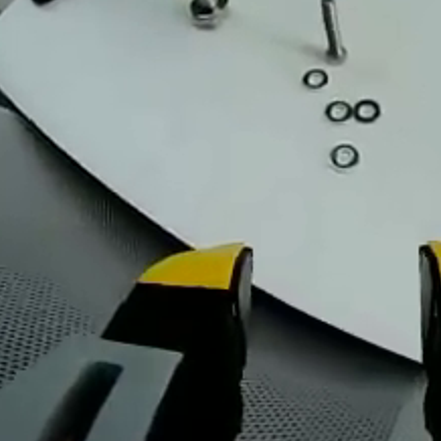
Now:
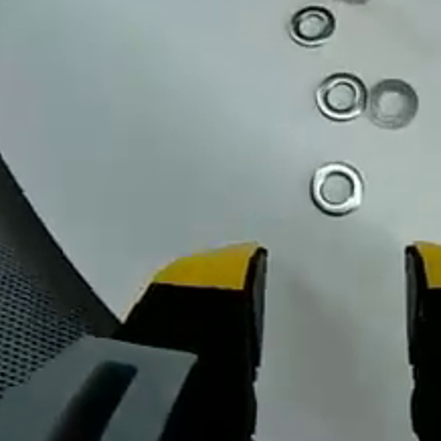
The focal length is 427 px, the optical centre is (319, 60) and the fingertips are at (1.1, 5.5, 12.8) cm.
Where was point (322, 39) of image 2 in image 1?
[320, 88]
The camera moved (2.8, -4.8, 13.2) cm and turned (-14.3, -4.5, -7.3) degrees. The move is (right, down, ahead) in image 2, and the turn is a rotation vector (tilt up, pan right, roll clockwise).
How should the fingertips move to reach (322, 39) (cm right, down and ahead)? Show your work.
Match in image 1: (320, 88)
Lens distortion: small
With the camera's turn undone = (320, 88) rotated by (14.3, 4.5, 7.3) degrees = (357, -17)
Shift in y = -17 - 39 = -56 px
Pixels from centre = -17 - 60 = -77 px
Depth = (focal length · move down - pixels from centre · move ahead) / shift = (427 · (-4.8) - (-77) · 13.2) / (-56) = (-2049.6 - (-1016.4)) / (-56) = -1033.2 / (-56) = 18.4 cm
Right of the camera = (x - centre x) · depth / focal length = (322 - 319) · 18.4 / 427 = 0.1 cm
Down from the camera = (y - centre y) · depth / focal length = (39 - 60) · 18.4 / 427 = -0.9 cm
From the fingertips = (right, down, depth) - fingertips = (0.1, -0.9, 18.4) - (1.1, 5.5, 12.8) = (-1.0, -6.4, 5.6) cm
Would the fingertips close on that exact spot? no
